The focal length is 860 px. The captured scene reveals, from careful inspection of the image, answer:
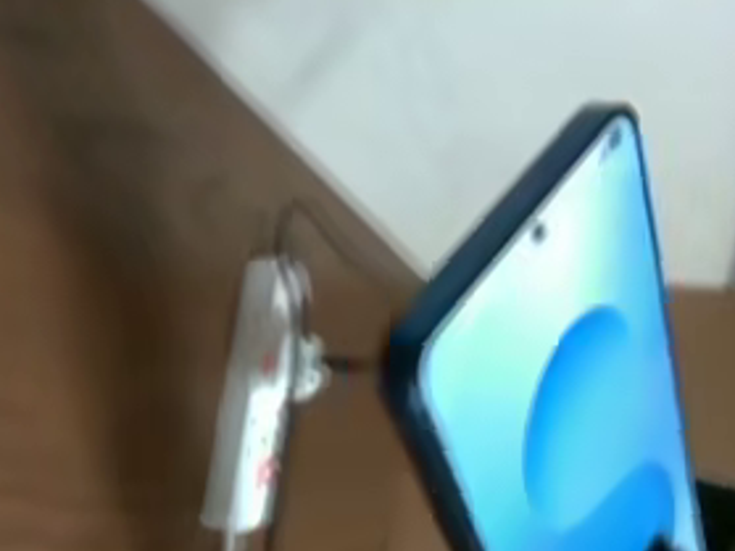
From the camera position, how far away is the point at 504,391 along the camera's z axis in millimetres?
143

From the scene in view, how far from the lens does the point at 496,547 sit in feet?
0.489

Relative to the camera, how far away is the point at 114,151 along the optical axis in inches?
19.79

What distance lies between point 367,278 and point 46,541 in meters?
0.527

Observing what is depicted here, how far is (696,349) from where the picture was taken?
3.125ft

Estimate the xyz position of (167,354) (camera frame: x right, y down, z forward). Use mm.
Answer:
(-135, 53, 564)

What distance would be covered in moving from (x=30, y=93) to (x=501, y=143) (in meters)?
0.378

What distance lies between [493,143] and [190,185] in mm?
249

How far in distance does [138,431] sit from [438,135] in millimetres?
326

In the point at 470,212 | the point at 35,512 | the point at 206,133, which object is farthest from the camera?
the point at 470,212

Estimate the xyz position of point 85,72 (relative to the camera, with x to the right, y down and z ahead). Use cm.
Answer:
(-15.8, -11.3, 47.4)

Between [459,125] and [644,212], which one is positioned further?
[459,125]

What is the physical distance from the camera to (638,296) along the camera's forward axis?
0.571 ft

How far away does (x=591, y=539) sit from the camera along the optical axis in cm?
17.8

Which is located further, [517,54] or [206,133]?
[206,133]

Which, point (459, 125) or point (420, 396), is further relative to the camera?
point (459, 125)

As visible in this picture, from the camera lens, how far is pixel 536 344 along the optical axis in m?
0.148

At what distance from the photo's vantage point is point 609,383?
0.565 ft

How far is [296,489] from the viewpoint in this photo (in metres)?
0.777

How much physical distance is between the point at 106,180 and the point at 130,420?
0.150 meters

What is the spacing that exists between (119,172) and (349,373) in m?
0.435

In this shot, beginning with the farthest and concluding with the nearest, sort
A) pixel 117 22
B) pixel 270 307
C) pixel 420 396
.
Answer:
pixel 270 307 > pixel 117 22 > pixel 420 396

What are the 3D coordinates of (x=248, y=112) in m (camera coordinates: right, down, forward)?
(-0.092, -0.125, 0.659)
